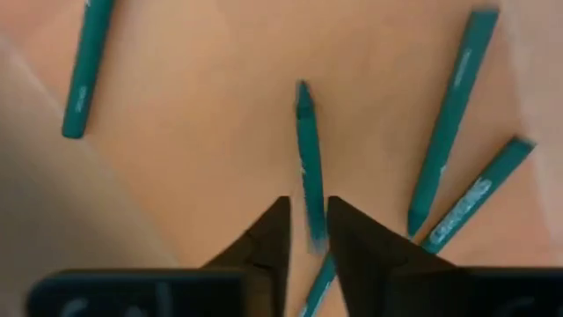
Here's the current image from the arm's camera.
(1) Is the gap between the fingertips and the teal crayon located at (484, 18) smaller than 20 centimetres?
Solution: yep
